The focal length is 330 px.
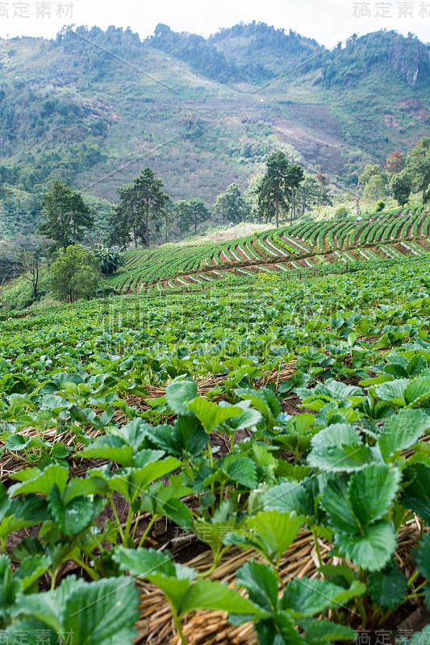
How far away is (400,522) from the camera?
61 centimetres

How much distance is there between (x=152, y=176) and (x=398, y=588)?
63.8m

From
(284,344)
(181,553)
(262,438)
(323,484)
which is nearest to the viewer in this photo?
(323,484)

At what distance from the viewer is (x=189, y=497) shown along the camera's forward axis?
3.31ft

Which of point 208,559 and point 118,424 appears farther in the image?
point 118,424

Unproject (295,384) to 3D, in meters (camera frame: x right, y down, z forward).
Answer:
(0.37, 0.28, 1.48)

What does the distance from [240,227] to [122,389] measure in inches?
2120

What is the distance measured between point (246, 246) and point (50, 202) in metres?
26.7

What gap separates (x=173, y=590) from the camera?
0.46m

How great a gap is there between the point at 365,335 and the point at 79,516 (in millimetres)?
2281

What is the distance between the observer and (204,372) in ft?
6.40

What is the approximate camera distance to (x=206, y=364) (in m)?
1.81

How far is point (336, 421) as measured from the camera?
0.84 meters

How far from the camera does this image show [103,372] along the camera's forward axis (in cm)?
196

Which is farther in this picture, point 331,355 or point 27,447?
point 331,355

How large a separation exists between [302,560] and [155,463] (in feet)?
1.21

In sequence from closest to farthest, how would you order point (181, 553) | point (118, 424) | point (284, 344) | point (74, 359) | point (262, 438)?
point (181, 553), point (262, 438), point (118, 424), point (284, 344), point (74, 359)

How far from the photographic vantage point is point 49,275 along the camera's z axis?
119 ft

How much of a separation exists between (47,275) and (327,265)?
32.2 meters

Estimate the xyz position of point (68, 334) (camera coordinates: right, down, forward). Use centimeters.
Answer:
(-241, 19, 535)

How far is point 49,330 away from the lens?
20.7ft

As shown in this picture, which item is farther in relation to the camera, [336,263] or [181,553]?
[336,263]

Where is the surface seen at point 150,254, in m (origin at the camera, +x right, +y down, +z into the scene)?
(-9.10, -9.61, 45.91)
